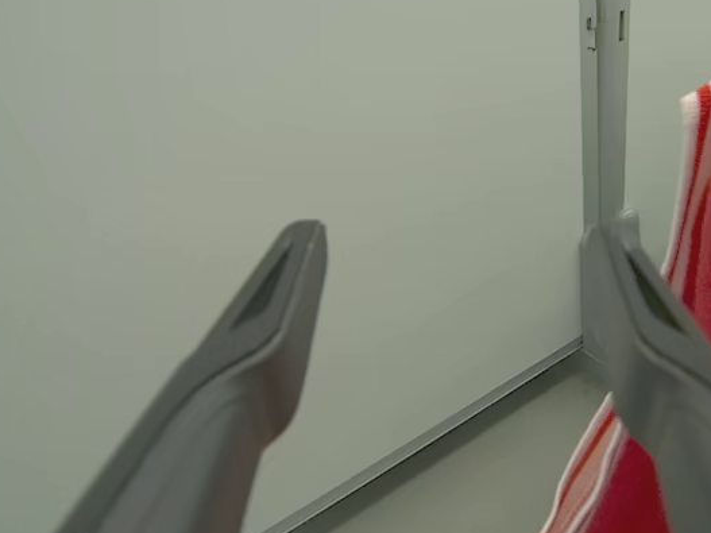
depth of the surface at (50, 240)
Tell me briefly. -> The estimated depth of the surface at (50, 240) from the camera is 0.517 m.
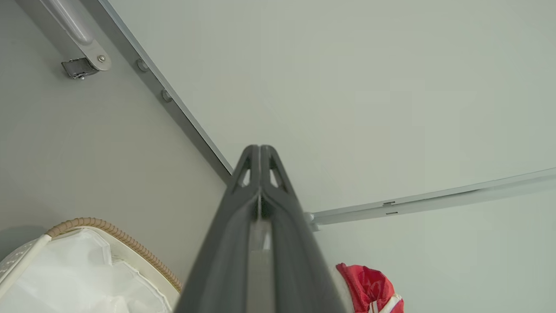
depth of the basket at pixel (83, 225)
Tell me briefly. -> The estimated depth of the basket at pixel (83, 225) from the camera is 0.331 m.
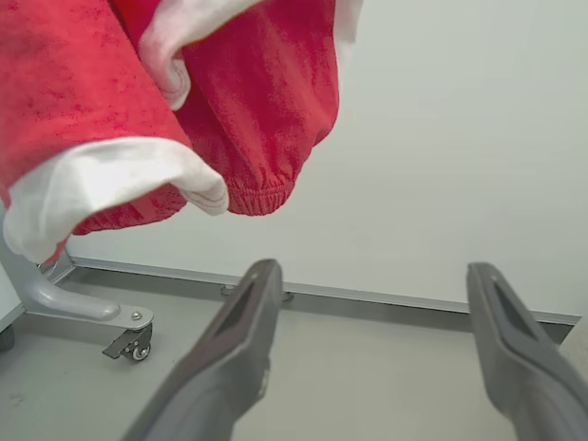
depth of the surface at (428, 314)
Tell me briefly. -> The estimated depth of the surface at (428, 314) from the camera is 0.841 m.
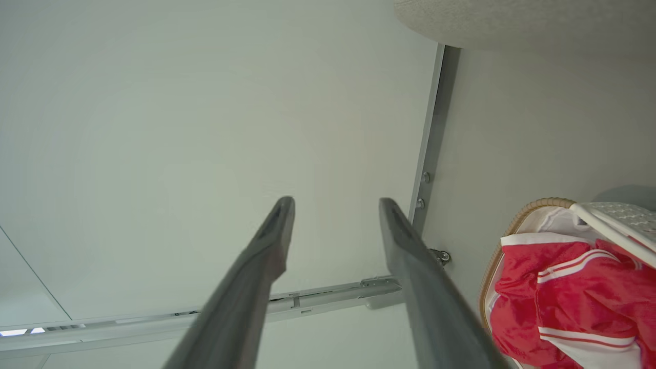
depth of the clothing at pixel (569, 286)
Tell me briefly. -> The estimated depth of the clothing at pixel (569, 286) from the camera is 0.314 m.
